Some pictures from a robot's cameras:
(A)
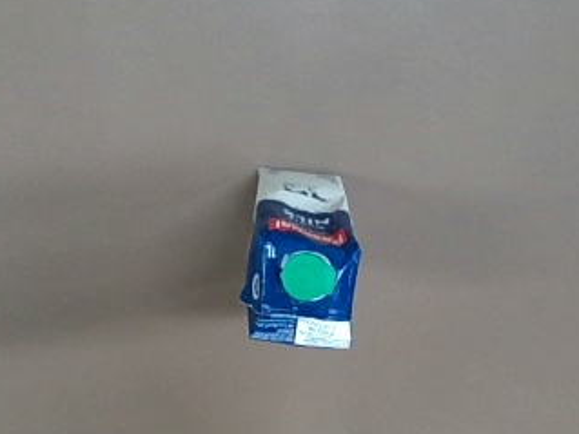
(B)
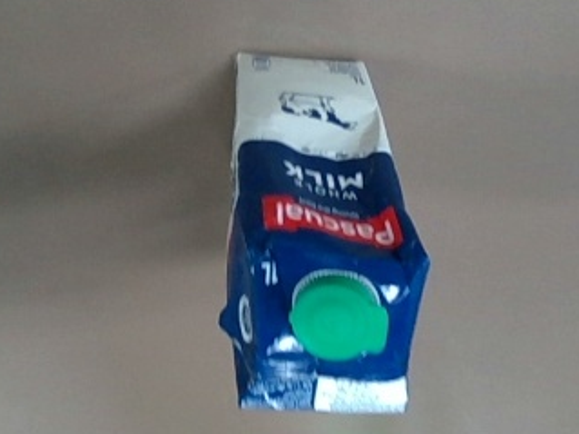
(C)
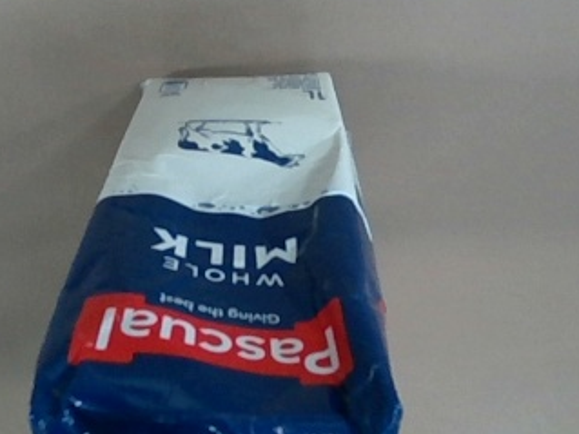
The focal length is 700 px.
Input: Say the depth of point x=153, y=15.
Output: 10.9 inches
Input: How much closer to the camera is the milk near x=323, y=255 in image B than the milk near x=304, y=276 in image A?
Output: 7.6 inches
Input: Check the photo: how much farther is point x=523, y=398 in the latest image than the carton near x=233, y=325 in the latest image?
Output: 9.0 inches
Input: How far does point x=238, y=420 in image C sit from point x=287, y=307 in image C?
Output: 1.4 inches
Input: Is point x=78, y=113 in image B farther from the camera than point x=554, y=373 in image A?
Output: No
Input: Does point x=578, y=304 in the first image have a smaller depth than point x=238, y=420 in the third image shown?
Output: No
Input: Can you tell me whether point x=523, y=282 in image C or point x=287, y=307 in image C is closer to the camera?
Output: Point x=287, y=307 in image C
